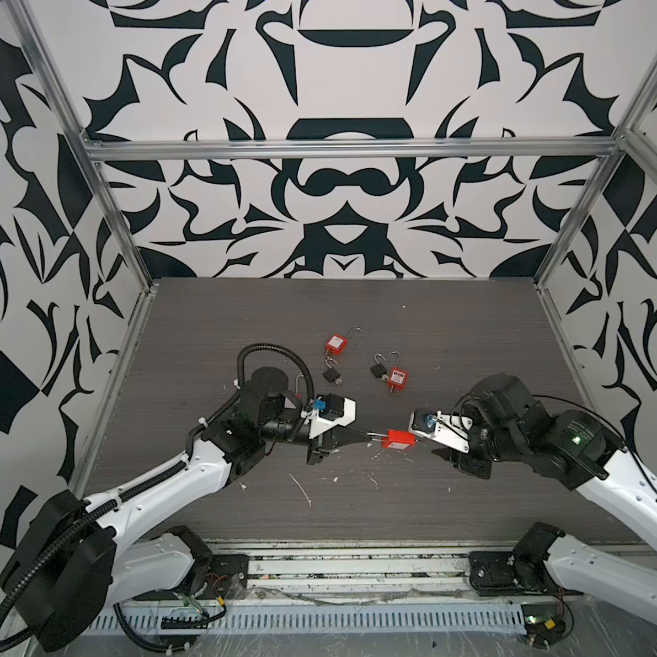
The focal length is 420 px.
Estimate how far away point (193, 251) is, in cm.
121.7
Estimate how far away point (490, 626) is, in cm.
71.1
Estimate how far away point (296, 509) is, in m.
0.848
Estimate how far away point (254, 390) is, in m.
0.602
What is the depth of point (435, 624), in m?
0.713
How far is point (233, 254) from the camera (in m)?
1.218
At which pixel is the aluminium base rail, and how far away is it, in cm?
(341, 569), 77.6 cm
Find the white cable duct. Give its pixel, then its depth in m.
(357, 617), 0.718 m
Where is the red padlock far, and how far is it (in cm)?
(336, 343), 108.1 cm
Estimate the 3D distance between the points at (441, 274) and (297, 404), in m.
0.816
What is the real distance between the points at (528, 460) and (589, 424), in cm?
8.4
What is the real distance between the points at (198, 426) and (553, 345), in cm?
93.8
